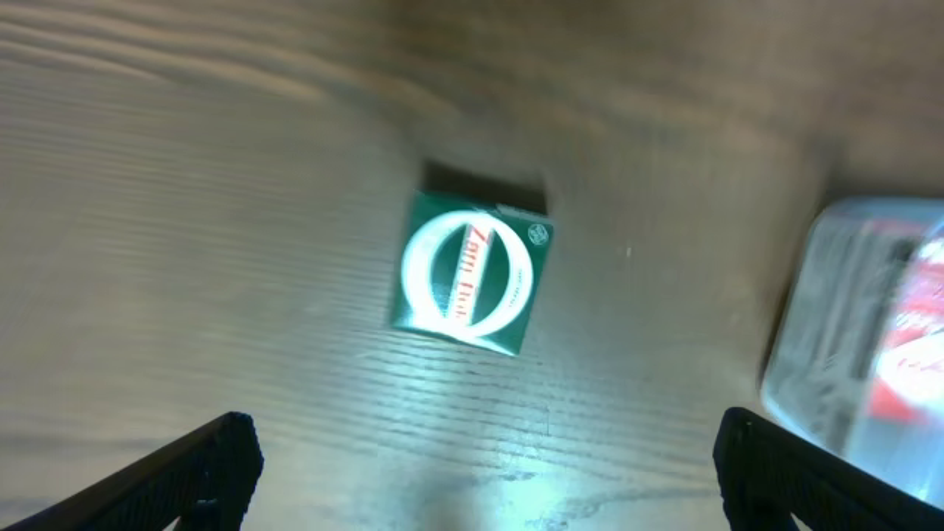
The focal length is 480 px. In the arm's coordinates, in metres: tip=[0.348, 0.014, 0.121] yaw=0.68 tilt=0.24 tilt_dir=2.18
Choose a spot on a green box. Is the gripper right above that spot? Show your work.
Green box: at (477, 245)
Spot straight below the gripper: (469, 284)
Offset right in the image ~ 0.003 m
Offset up in the image ~ 0.018 m
Image right, in the arm's axes = (cos(yaw), sin(yaw)) = (cos(0.68), sin(0.68)) = (0.778, 0.629)
Image up, in the arm's axes = (-sin(yaw), cos(yaw)) = (-0.629, 0.778)
Move = offset right * image right + offset up * image up = 0.003 * (0.778, 0.629) + 0.018 * (-0.629, 0.778) = (-0.009, 0.016) m
Goal = tip + move = (0.348, 0.014) + (-0.009, 0.016) = (0.339, 0.030) m
Length of the move = sqrt((-0.009)**2 + 0.016**2) = 0.018 m
Lined up (within 0.02 m)? 0.018 < 0.02, so yes
